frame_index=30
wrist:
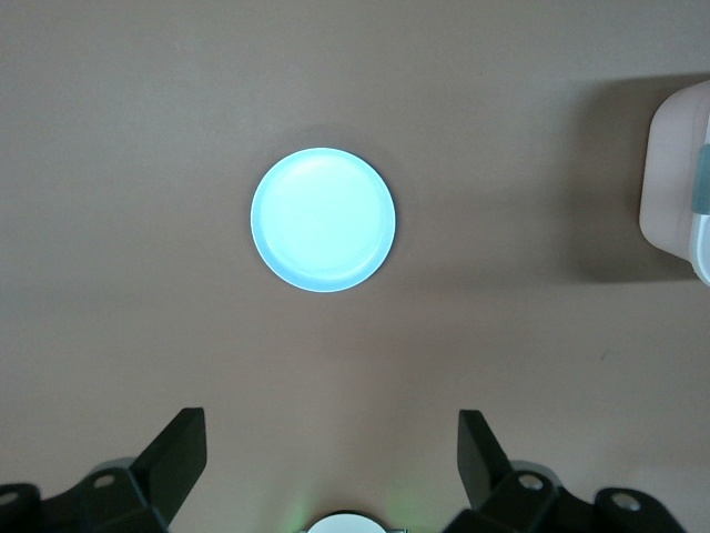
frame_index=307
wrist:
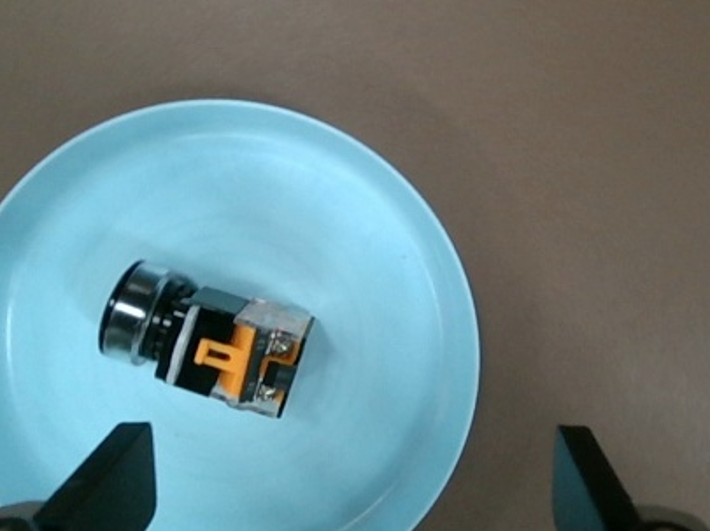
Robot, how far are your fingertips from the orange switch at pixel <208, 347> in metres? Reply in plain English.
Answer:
The straight-line distance between the gripper tips and the orange switch at pixel <208, 347> is 0.080m.
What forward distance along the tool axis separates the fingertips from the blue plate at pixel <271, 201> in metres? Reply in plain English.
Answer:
Moving straight along its axis, the tool tip reaches the level of the blue plate at pixel <271, 201> after 0.094m.
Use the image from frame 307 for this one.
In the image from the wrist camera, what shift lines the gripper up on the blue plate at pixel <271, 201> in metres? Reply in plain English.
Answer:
Before approaching the blue plate at pixel <271, 201>, the arm must first move 0.037m to the left and 0.056m up.
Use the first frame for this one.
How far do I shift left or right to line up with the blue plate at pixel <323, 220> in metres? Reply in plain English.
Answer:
I need to move sideways to line up with the blue plate at pixel <323, 220>, and the move is 0.037m to the left.
